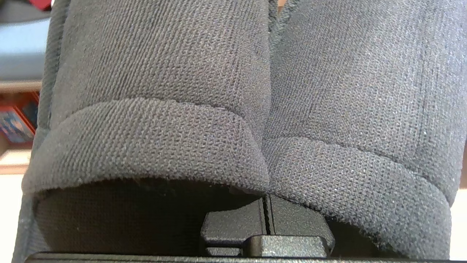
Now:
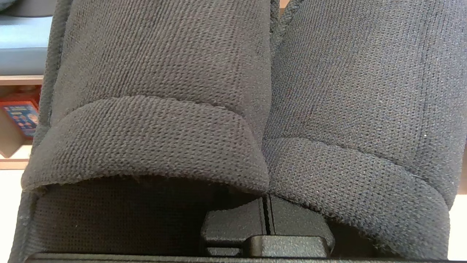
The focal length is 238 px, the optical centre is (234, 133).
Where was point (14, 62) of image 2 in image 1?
out of view
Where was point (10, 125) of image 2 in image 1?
out of view
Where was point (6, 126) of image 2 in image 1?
out of view
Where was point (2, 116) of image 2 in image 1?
out of view
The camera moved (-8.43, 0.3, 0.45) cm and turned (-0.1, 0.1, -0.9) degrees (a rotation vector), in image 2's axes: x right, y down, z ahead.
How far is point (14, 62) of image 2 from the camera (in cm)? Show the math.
Same point in image 1: out of view, so can't triangulate
Estimated depth ≈ 66.2 cm
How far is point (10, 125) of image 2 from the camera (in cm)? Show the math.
Same point in image 1: out of view, so can't triangulate
Estimated depth ≈ 94.1 cm
